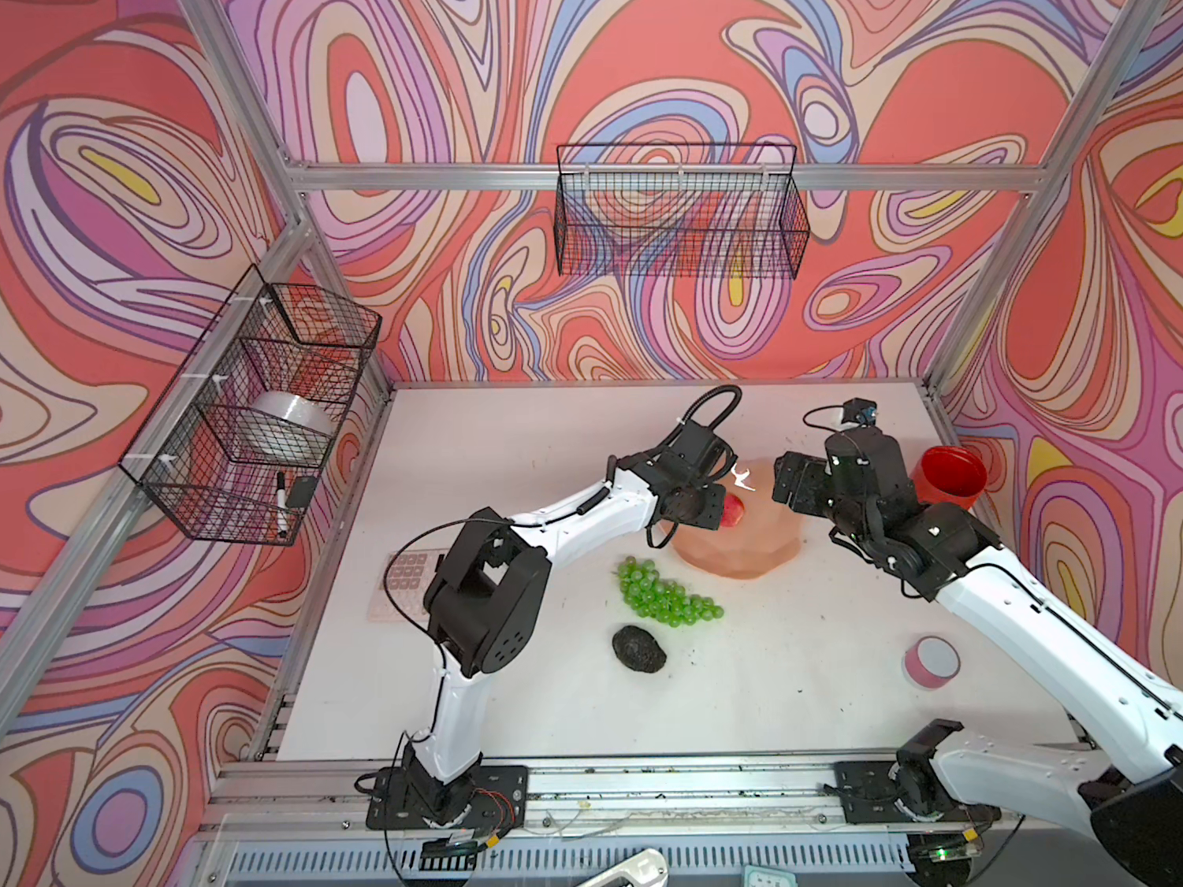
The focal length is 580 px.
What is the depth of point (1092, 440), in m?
0.846
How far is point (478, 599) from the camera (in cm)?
52.4
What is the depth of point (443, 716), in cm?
58.3
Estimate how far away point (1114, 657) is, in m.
0.440
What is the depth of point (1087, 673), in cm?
43.6
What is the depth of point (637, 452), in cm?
71.4
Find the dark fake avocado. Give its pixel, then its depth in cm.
(633, 644), 82.8 cm
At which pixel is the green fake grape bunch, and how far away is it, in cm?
(643, 589), 87.8 cm
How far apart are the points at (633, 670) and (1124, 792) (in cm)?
55.1
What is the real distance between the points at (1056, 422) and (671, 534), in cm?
65.4
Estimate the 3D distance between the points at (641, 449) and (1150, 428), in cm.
76.0
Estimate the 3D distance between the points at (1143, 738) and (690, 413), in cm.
50.9
